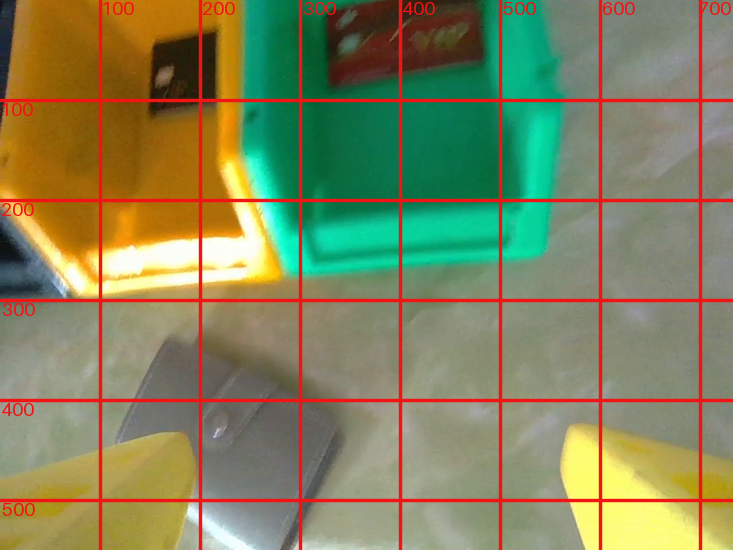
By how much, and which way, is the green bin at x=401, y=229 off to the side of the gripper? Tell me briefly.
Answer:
Probably 1.2 centimetres right.
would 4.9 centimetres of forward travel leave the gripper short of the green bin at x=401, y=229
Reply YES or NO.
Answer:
YES
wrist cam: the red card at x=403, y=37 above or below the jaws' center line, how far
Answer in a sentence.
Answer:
Go 9.0 centimetres up.
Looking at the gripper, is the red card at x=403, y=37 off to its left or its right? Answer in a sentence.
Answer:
Pretty sure it's right.
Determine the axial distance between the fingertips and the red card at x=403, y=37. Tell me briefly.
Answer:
22.1 centimetres in the pointing direction.
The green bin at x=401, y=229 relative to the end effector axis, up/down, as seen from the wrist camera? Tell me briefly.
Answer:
Approximately 0.7 centimetres up.
